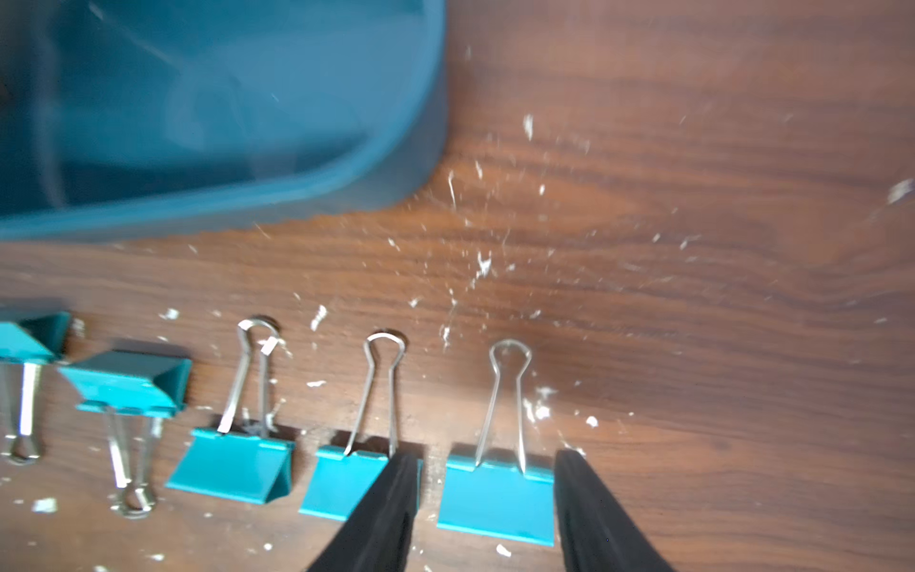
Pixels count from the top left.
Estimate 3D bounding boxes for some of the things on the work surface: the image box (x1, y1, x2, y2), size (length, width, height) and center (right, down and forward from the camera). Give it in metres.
1. teal binder clip: [166, 317, 295, 504], [0.078, 0.055, 0.018], [-0.109, 0.056, 0.167] m

